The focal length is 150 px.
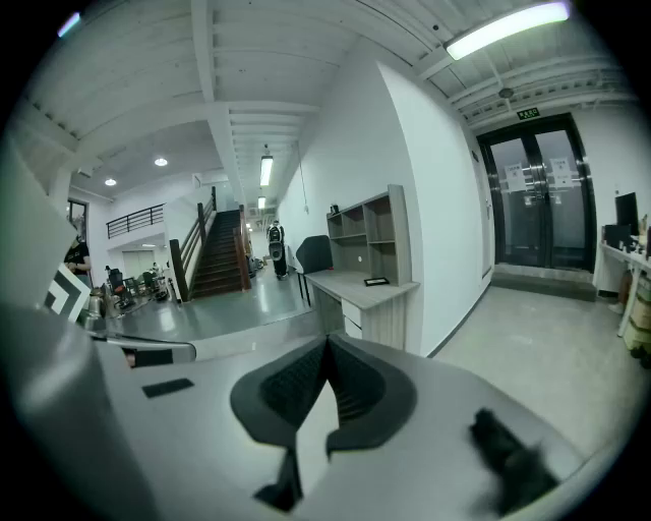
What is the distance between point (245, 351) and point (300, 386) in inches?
71.56

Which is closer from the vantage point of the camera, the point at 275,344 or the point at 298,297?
the point at 275,344

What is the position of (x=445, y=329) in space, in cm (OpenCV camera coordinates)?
(99.2, 58.7, 106.1)

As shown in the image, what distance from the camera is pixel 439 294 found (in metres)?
0.944

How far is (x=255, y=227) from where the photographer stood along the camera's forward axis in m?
4.491

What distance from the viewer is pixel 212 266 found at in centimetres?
324.7

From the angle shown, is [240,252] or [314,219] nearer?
[314,219]

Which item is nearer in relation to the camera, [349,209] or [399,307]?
[399,307]

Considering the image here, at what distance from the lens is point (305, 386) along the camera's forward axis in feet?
0.259

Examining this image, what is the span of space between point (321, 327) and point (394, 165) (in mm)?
1653

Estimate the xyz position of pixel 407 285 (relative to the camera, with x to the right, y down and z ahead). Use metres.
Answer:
(0.478, 0.152, 0.867)

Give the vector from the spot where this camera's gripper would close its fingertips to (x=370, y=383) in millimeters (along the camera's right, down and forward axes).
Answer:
(28, 9, -43)

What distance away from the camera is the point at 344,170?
4.371ft

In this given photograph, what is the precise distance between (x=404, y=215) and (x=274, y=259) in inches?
130.37

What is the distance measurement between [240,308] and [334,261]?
1.572 meters

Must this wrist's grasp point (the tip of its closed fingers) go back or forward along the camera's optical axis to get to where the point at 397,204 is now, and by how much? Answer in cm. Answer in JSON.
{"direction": "forward", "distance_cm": 72.1}

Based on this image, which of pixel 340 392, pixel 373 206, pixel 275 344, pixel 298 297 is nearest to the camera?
pixel 340 392

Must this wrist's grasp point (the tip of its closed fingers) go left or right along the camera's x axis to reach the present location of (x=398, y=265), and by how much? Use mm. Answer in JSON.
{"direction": "right", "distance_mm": 415}

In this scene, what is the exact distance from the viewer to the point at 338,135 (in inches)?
50.16

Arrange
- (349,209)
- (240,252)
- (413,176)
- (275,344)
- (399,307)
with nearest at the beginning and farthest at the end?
(413,176) → (399,307) → (349,209) → (275,344) → (240,252)

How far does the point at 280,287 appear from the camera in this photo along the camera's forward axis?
2915mm

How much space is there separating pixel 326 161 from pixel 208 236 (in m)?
4.330

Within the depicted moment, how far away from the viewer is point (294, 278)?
140.14 inches

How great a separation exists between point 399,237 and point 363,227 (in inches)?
18.91

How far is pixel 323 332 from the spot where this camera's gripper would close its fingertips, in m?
1.736

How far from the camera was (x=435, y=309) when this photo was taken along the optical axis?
942 mm

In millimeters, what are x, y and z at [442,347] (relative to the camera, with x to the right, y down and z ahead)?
(1025, 783, 1080)
